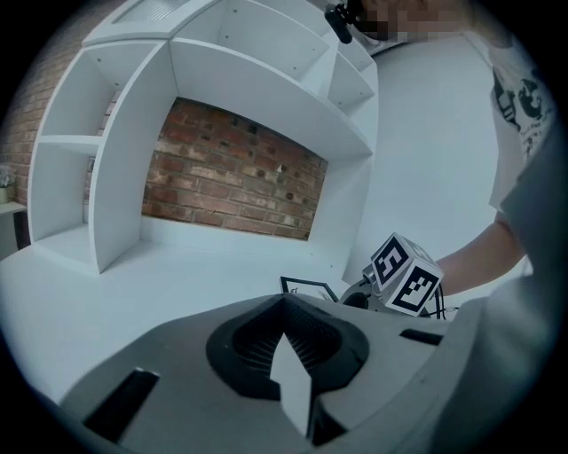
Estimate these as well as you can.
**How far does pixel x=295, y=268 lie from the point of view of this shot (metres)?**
0.490 m.

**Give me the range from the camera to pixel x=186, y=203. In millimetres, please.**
443 mm.

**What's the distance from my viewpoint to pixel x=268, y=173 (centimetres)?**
57.5 cm.

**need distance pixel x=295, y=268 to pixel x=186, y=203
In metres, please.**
0.479 m.

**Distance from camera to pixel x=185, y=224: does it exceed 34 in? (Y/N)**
N.

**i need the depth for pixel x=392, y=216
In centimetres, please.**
37.8 cm.

